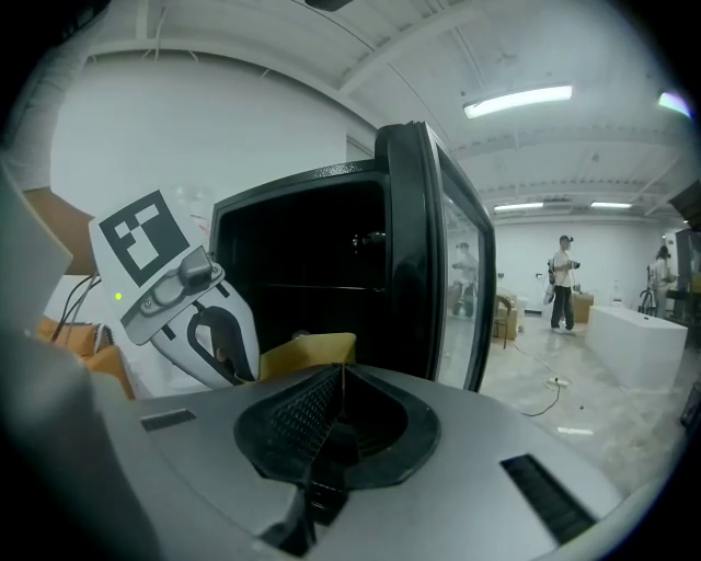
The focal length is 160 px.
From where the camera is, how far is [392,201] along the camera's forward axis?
14.8cm

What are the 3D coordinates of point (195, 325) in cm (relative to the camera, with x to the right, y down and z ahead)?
(-14.1, 4.0, 11.9)

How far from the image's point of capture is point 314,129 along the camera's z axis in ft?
3.725

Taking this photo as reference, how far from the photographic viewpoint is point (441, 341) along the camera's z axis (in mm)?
124

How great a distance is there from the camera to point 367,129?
5.002 ft

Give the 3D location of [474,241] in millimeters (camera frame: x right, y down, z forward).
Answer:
(251, -81, 278)

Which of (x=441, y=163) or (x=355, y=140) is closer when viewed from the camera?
(x=441, y=163)

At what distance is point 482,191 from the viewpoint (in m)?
2.760

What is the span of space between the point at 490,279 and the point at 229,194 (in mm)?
1248

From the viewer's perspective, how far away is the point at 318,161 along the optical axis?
1.183 m

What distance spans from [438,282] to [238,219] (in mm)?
350

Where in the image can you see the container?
(309, 354)

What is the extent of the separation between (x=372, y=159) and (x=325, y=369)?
229 millimetres

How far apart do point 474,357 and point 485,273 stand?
21.7 cm

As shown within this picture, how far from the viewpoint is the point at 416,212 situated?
0.422 ft

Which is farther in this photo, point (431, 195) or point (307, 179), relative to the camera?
point (307, 179)

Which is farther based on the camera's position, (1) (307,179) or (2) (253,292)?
(2) (253,292)

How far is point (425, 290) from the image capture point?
12.5 centimetres
